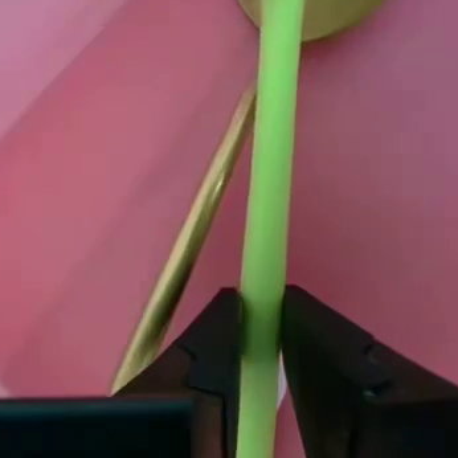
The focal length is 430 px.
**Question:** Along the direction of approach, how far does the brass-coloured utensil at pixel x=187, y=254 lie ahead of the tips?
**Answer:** 16 mm ahead.

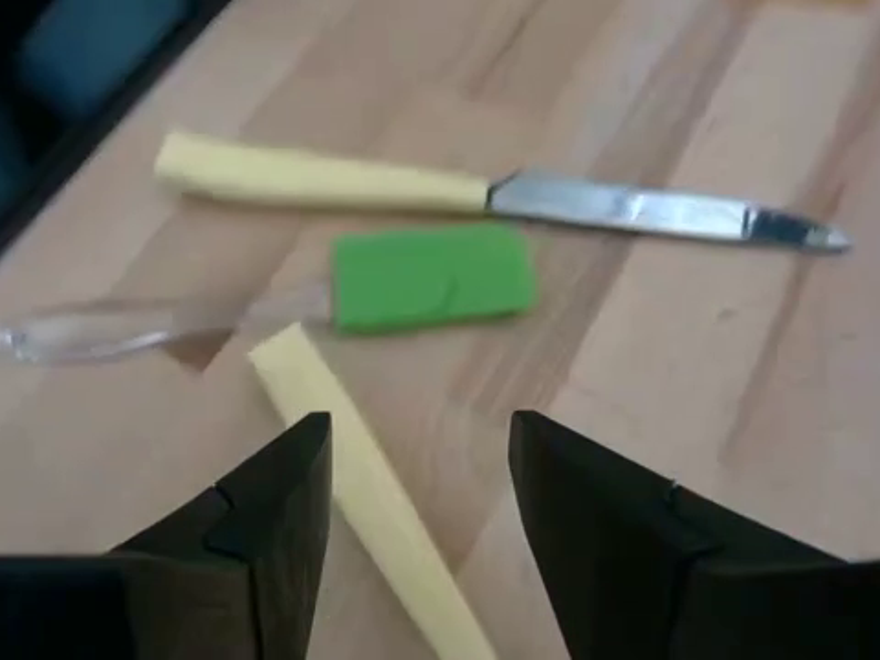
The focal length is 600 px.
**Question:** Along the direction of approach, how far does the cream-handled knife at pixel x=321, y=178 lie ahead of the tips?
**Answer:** 105 mm ahead.

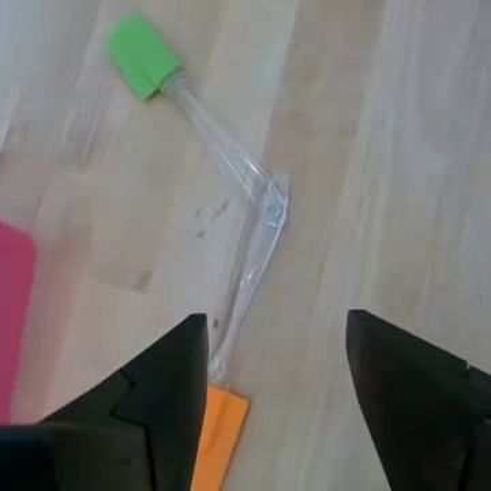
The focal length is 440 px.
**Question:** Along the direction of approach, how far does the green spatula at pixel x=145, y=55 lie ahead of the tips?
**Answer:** 208 mm ahead.

